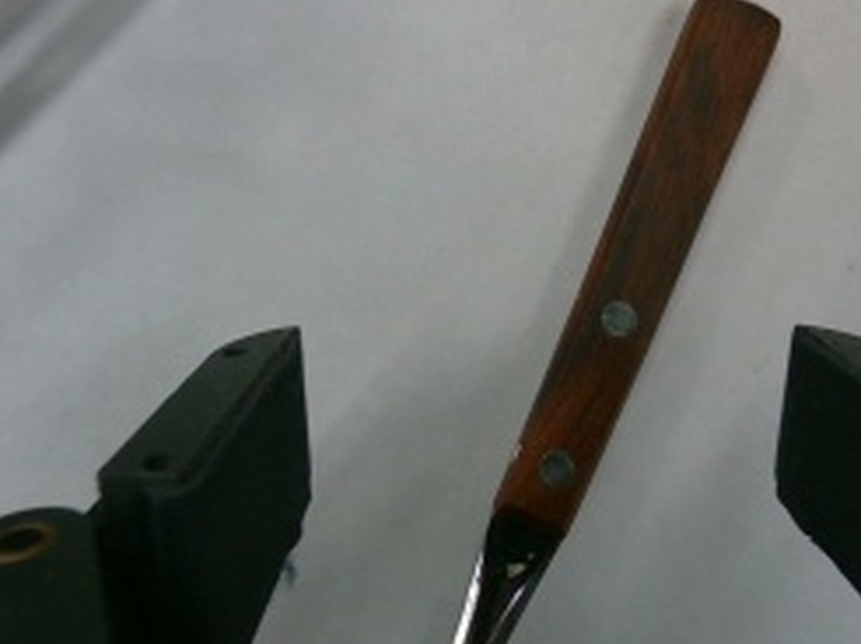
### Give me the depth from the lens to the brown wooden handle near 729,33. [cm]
Maybe 13 cm.

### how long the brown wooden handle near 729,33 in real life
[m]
I'd guess 0.10 m.

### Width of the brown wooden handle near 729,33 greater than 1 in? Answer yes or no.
no

